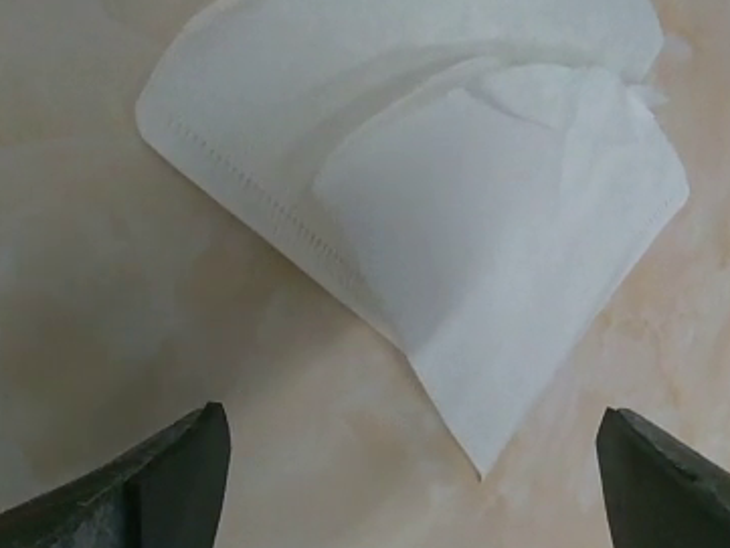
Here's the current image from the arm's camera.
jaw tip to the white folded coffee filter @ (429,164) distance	62 mm.
